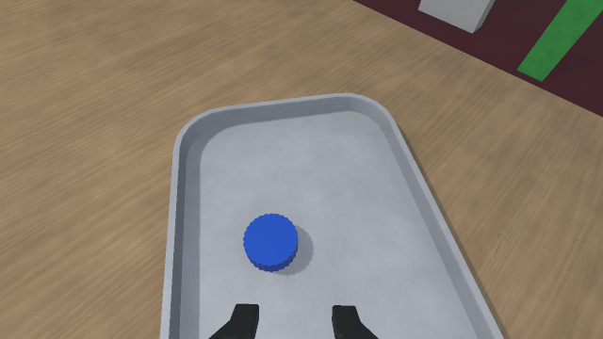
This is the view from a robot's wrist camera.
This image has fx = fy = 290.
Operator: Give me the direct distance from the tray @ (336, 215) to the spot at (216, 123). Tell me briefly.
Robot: About 5.9 in, straight-line.
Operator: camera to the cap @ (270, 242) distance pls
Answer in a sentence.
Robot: The cap @ (270, 242) sits about 8.3 in away.
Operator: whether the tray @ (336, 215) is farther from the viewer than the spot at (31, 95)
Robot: No.
